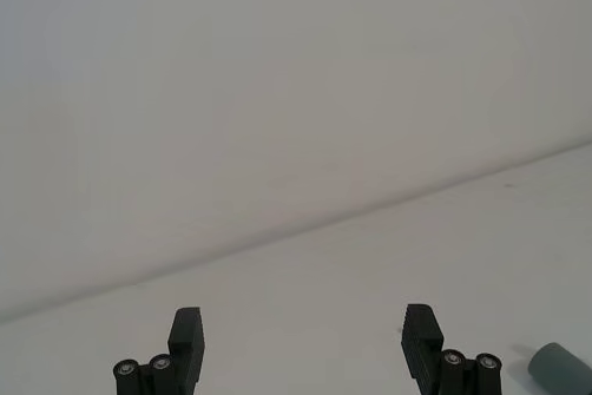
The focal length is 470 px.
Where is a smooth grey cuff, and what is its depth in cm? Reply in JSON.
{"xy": [557, 367], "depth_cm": 28.1}
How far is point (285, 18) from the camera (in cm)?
33.6
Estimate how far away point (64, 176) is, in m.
0.326
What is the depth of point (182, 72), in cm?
32.4
